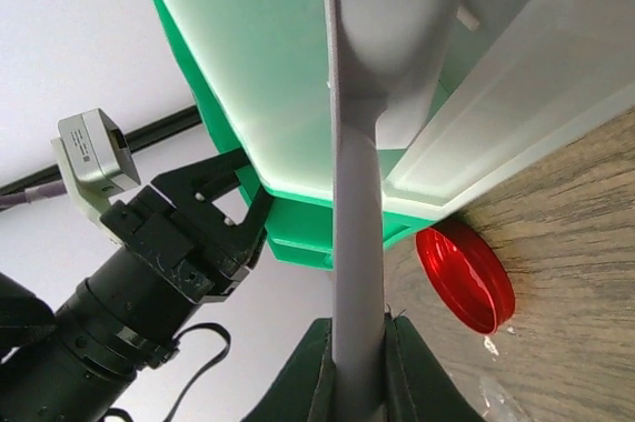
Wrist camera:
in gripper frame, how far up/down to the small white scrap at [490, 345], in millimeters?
Move the gripper 125 millimeters down.
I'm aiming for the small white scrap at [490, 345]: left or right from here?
That's right.
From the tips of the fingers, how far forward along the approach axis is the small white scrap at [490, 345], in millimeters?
123 millimeters or so.
